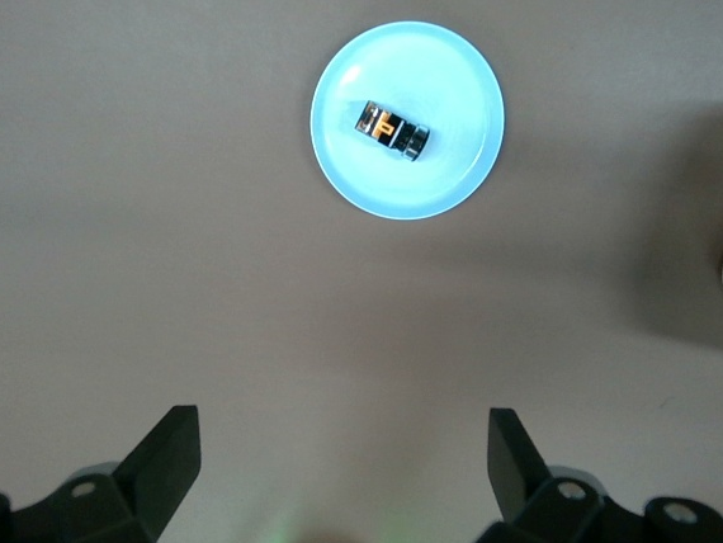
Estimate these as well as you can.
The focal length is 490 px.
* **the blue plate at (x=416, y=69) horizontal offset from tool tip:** right 5.0 cm
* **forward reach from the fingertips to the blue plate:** 32.4 cm
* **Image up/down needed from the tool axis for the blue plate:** up
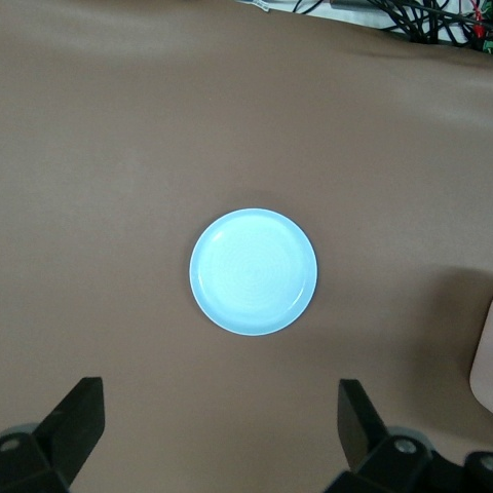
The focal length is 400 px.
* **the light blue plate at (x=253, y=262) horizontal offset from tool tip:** right 2.1 cm
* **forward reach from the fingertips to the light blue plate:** 43.3 cm
